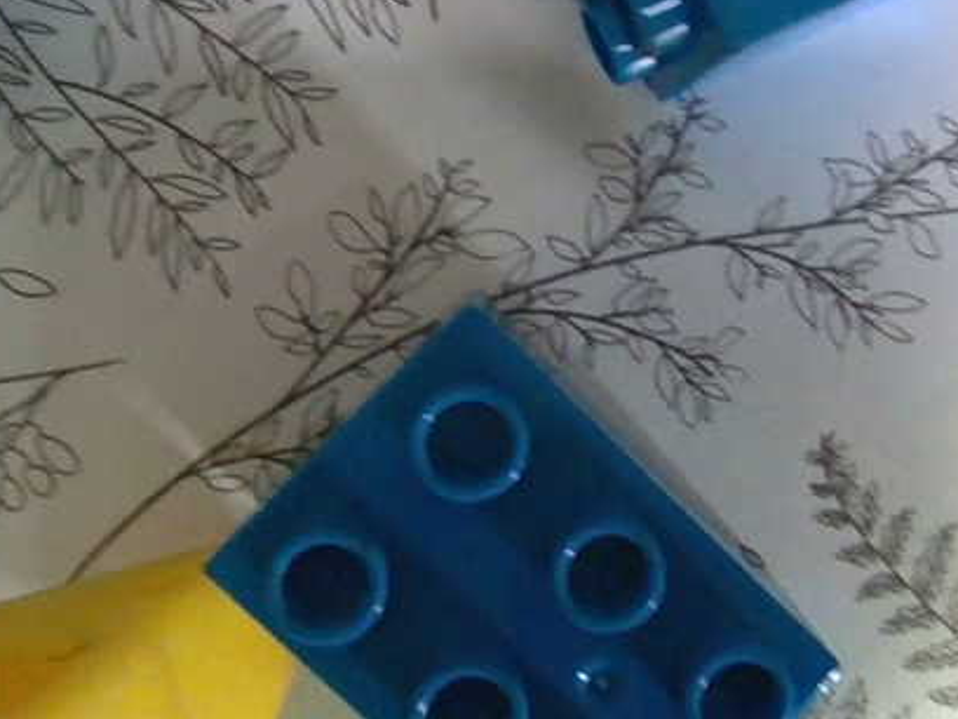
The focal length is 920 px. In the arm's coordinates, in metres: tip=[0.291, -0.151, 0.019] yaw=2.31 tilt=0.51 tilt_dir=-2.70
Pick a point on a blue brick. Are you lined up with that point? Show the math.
Blue brick: at (477, 567)
Spot straight below the gripper: (636, 569)
Error right in the image ≈ -0.017 m
Error up in the image ≈ 0.006 m
Image right, in the arm's axes = (cos(yaw), sin(yaw)) = (cos(2.31), sin(2.31)) = (-0.674, 0.739)
Image up, in the arm's axes = (-sin(yaw), cos(yaw)) = (-0.739, -0.674)
Move = error right × image right + error up × image up = -0.017 × (-0.674, 0.739) + 0.006 × (-0.739, -0.674) = (0.007, -0.017) m
Target = tip + move = (0.291, -0.151) + (0.007, -0.017) = (0.298, -0.168) m
Length of the move = √(0.007² + (-0.017)²) = 0.018 m
Lined up (within 0.02 m)? 0.018 < 0.02, so yes
